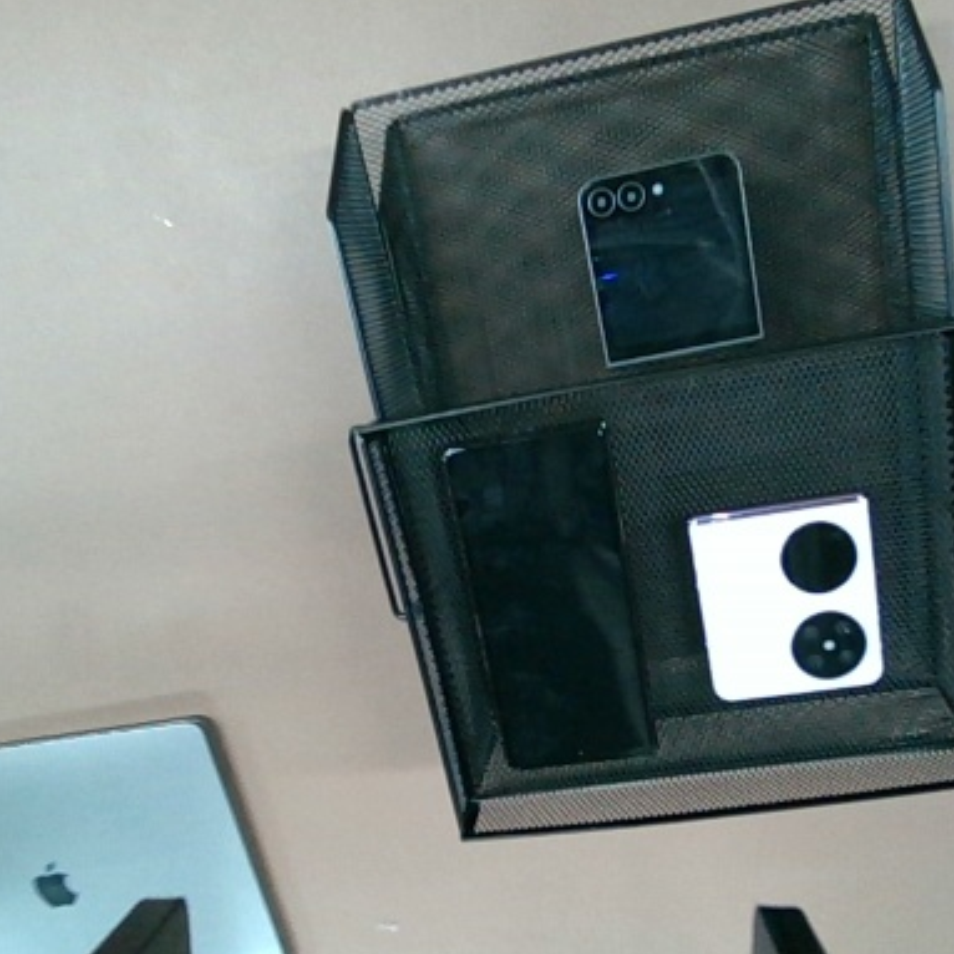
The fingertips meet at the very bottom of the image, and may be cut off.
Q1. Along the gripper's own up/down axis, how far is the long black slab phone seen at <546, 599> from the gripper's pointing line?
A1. In gripper coordinates, the vertical delta from the gripper's pointing axis to the long black slab phone seen at <546, 599> is 1.9cm up.

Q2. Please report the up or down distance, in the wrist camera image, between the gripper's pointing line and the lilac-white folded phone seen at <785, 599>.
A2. The up/down offset of the lilac-white folded phone seen at <785, 599> from the tool axis, in the tool frame, is 2.2cm up.

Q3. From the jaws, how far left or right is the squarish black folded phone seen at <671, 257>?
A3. Relative to the jaws, the side-to-side position of the squarish black folded phone seen at <671, 257> is 7.0cm right.

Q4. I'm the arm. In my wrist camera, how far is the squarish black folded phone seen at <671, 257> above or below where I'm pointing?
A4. The up/down offset of the squarish black folded phone seen at <671, 257> from the tool axis, in the tool frame, is 17.0cm up.

